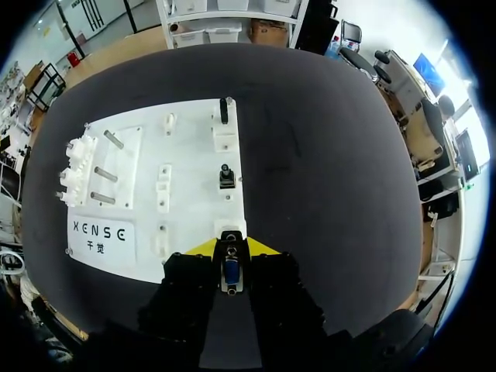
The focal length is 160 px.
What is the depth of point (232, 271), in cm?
8.7
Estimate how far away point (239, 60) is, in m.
0.272
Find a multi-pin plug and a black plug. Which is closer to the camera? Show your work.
Multi-pin plug: pixel (230, 273), depth ≈ 8.7 cm
Black plug: pixel (225, 177), depth ≈ 16.6 cm
Depths: 8.7 < 16.6
Answer: multi-pin plug
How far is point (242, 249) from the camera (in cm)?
10.0
